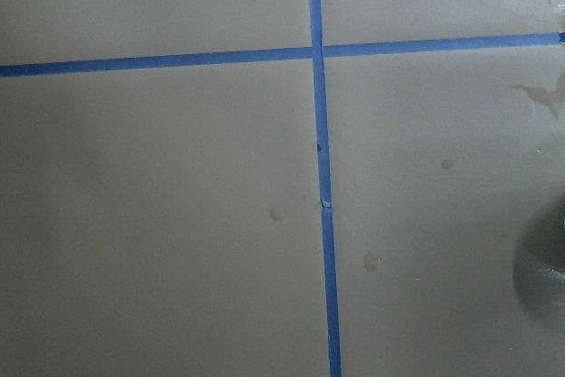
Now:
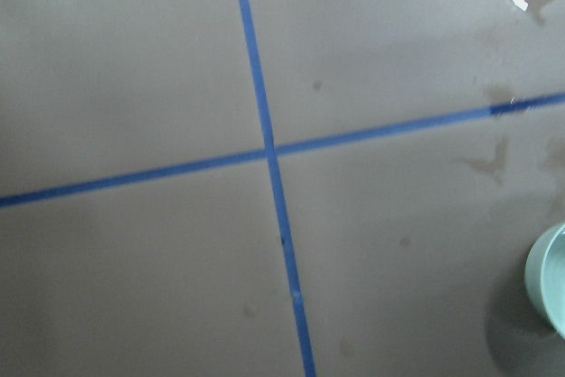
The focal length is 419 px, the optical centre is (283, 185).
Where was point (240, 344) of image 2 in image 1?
[263, 247]
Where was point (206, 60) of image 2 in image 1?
out of view
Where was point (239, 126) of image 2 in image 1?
[286, 18]
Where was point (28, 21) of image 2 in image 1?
out of view
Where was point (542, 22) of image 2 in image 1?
out of view
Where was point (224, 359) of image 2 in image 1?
[246, 259]
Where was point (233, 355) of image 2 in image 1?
[256, 257]
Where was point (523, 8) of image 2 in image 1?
out of view
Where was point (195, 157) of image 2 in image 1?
[234, 46]
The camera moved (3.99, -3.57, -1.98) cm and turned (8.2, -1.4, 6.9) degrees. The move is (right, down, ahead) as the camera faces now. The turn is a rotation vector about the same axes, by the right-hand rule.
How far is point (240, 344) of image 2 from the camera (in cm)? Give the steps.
In image 1: (263, 247)
Lens distortion: small
Corrected for the turn = (263, 247) rotated by (-8.2, 1.4, -6.9) degrees = (284, 311)
Disparity in x = 284 - 240 = 44 px
Pixels from centre = 284 - 283 = 1 px
Depth = (focal length * move right - pixels from centre * move ahead) / disparity = (419 * 3.99 - 1 * (-1.98)) / 44 = (1671.81 - (-1.98)) / 44 = 1673.79 / 44 = 38.0 cm
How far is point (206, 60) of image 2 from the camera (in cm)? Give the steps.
In image 1: out of view, so can't triangulate
Depth ≈ 41.1 cm
